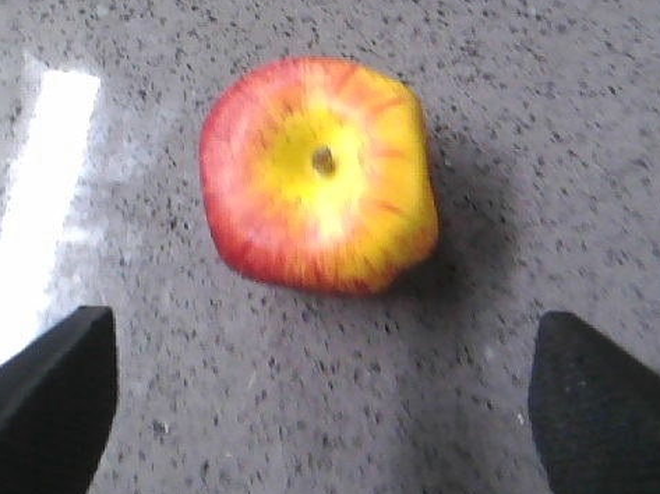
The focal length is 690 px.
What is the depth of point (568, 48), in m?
0.258
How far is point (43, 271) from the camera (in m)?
0.244
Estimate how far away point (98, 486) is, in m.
0.226
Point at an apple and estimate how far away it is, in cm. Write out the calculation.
Pixel: (318, 191)
Edges: (318, 57), (318, 290)
Span in pixels = 290 - 57 = 233 px
Real span ~ 6.3 cm
Distance = focal length * real span / span in pixels = 690 * 6.3 / 233 = 18.7 cm
